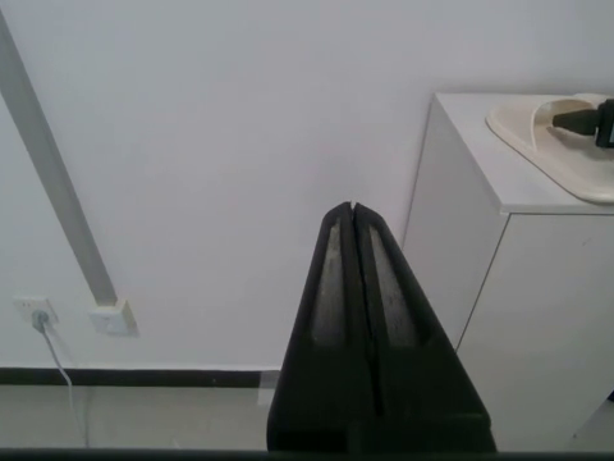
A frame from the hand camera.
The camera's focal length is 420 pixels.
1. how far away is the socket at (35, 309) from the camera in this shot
713 millimeters.
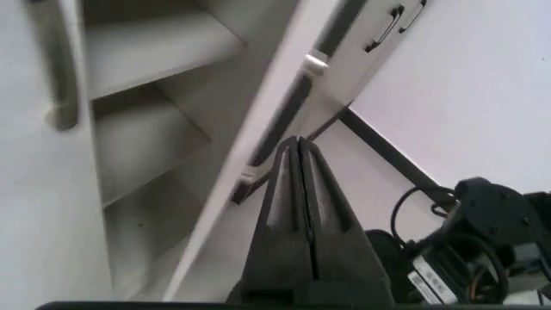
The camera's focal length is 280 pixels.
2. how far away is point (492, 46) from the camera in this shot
744 millimeters.
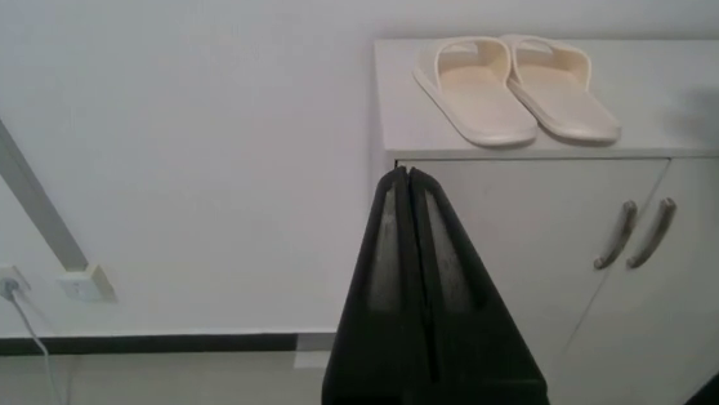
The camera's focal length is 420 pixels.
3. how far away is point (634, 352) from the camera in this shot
498 millimeters.
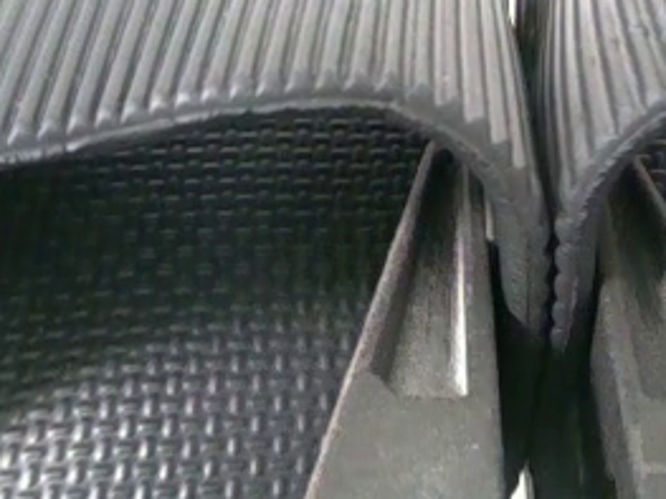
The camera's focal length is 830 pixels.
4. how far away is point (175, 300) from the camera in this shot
123 millimeters.
